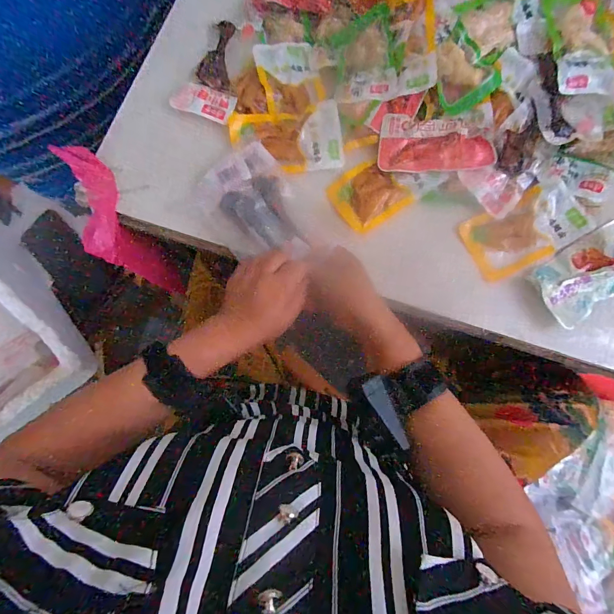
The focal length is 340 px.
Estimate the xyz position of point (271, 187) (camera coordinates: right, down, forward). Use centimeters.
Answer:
(-4.2, -14.4, 41.0)

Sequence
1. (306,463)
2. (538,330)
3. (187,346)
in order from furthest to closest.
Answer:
(538,330), (187,346), (306,463)

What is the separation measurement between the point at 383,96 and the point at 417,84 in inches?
1.68

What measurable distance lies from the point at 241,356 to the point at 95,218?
0.874 feet

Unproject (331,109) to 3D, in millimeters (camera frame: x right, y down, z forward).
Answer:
(31, -251, 432)

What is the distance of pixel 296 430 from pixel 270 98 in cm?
41.6

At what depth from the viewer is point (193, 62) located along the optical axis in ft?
1.498

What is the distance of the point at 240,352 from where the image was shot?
0.328m

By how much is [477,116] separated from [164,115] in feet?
1.318

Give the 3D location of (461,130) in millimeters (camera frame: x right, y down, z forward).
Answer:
(188, -215, 413)

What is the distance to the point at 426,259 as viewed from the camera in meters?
0.420

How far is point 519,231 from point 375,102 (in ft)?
0.782

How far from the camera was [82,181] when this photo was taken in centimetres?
42.0

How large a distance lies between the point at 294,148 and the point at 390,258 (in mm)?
186

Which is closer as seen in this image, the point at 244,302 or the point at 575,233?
the point at 244,302

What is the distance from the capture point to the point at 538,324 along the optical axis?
39.8 cm

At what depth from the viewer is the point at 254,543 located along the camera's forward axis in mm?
175

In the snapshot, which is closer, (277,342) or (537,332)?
(277,342)

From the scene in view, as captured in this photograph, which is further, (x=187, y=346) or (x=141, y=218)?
(x=141, y=218)

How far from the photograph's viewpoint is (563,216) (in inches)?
16.45

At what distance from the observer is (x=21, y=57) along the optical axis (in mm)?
668

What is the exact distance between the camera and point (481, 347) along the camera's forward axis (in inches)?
16.22

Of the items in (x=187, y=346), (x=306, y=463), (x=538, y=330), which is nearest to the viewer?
(x=306, y=463)
